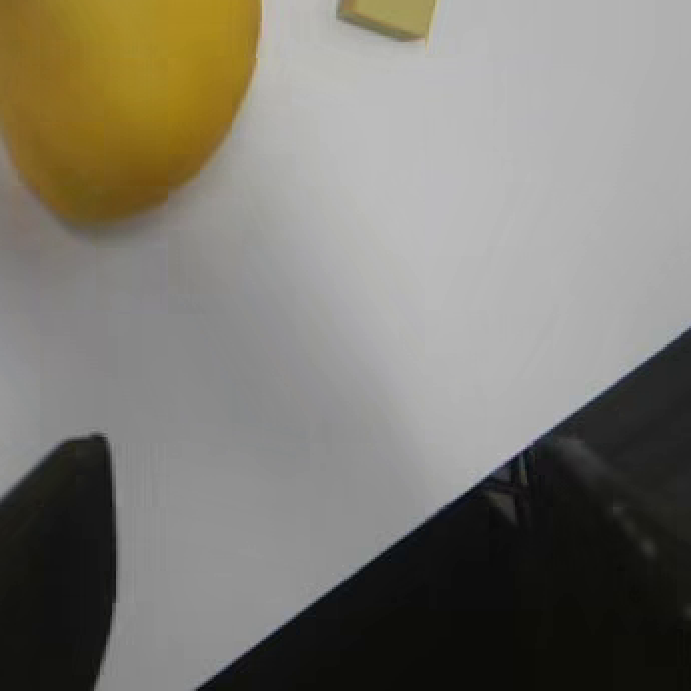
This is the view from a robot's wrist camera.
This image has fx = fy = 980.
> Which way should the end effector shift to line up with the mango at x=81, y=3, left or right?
left
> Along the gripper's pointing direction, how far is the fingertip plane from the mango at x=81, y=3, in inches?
3.0
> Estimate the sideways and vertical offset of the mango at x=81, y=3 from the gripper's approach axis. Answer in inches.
left: 1.6; up: 2.0
